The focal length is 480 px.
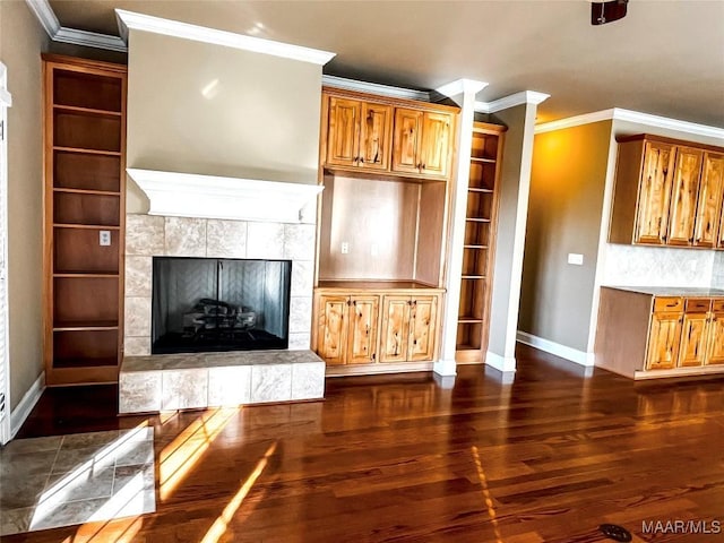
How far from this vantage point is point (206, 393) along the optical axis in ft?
11.7

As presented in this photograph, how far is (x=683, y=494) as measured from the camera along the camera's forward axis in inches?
107

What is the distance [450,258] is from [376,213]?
36.8 inches

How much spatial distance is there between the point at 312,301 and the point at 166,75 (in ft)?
6.89

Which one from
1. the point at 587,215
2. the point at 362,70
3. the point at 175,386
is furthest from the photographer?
the point at 587,215

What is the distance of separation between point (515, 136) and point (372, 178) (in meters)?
1.53

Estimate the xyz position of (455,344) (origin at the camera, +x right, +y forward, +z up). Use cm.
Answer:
(94, 485, -73)

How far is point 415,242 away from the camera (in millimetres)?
5148

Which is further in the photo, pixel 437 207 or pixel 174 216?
pixel 437 207

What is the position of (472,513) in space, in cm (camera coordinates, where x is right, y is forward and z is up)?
(55, 243, -121)

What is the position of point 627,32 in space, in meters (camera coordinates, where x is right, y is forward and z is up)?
(1.75, 3.19, 1.58)

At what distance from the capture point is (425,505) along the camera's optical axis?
97.4 inches

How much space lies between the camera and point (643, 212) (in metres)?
5.12

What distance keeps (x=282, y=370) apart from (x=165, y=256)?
1246 millimetres

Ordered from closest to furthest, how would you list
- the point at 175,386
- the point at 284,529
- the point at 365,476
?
the point at 284,529
the point at 365,476
the point at 175,386

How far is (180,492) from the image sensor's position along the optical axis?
246 cm

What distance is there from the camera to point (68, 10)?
3.44 meters

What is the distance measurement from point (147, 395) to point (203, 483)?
1.11 metres

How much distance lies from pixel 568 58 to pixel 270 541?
151 inches

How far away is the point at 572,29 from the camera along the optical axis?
321 centimetres

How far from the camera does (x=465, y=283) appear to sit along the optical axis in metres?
5.42

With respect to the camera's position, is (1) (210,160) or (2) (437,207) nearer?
(1) (210,160)

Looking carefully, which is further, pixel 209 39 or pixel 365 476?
pixel 209 39
